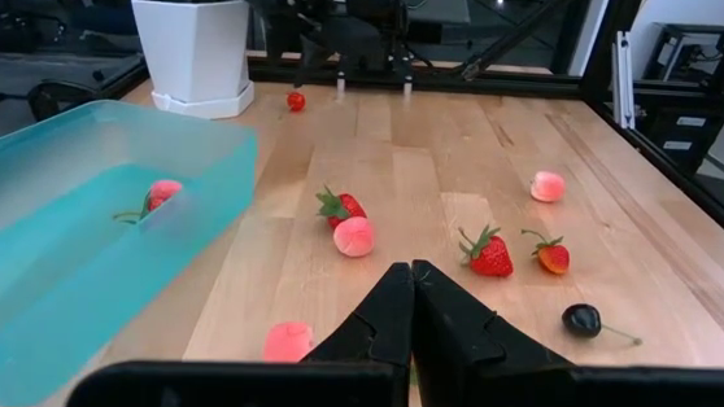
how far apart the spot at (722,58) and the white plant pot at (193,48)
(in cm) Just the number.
82
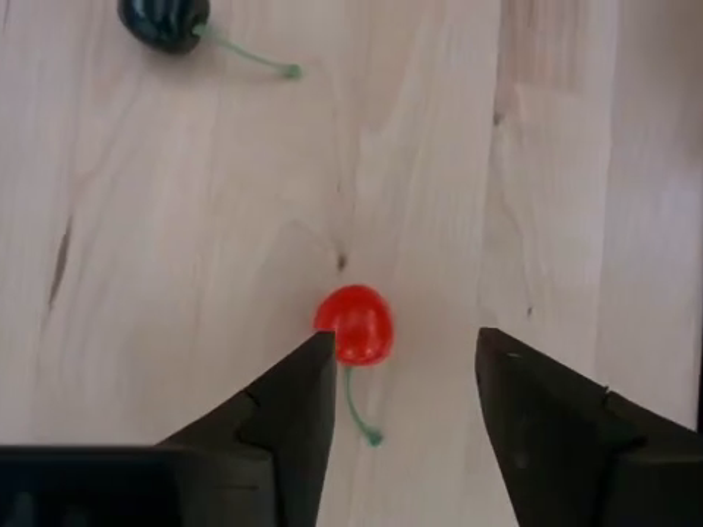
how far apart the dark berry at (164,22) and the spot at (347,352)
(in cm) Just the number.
11
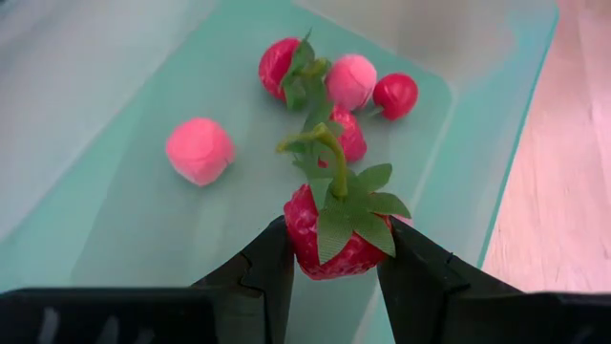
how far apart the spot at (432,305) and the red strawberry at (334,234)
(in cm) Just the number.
3
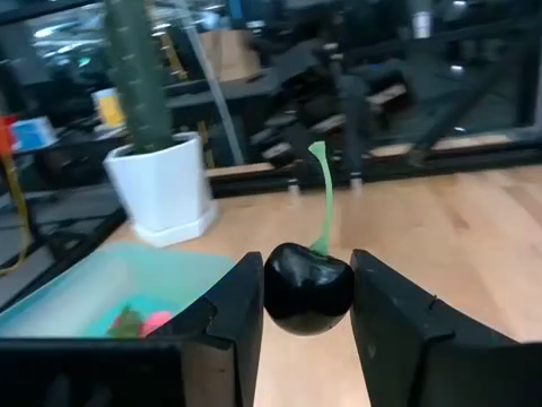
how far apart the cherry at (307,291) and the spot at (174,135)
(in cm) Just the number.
50
